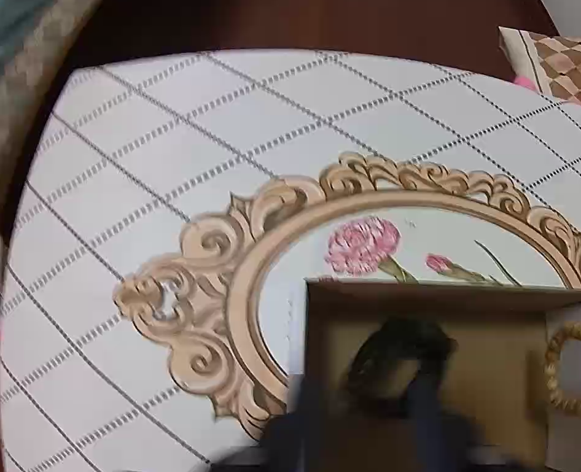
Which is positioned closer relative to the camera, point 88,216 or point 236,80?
point 88,216

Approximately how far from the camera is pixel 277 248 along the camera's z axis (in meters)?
0.237

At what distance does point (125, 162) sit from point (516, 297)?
0.274 meters

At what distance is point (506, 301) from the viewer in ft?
0.585

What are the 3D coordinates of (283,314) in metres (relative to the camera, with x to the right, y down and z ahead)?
(-0.005, 0.047, 0.224)

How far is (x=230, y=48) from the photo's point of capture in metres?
0.891

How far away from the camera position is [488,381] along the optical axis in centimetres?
20.3

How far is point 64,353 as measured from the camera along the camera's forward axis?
21.7 centimetres

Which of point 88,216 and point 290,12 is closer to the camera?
point 88,216

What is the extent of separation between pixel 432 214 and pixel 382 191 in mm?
37

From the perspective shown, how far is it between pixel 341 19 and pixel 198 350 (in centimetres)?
100.2

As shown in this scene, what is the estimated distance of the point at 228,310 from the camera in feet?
0.738

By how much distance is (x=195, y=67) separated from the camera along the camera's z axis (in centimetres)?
29.1

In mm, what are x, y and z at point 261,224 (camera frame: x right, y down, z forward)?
(-18, -7, 243)

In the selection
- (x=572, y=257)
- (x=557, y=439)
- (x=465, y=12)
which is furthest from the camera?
(x=465, y=12)

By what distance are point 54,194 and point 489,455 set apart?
0.312 m

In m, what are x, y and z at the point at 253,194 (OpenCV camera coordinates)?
(-0.025, -0.028, 0.250)

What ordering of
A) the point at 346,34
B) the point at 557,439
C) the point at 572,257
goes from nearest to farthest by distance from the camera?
the point at 557,439 < the point at 572,257 < the point at 346,34

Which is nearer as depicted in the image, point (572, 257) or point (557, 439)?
point (557, 439)

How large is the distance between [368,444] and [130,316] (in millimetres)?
168

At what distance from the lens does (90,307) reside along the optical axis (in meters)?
0.227

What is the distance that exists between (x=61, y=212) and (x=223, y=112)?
144mm

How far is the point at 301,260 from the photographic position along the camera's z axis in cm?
23.4
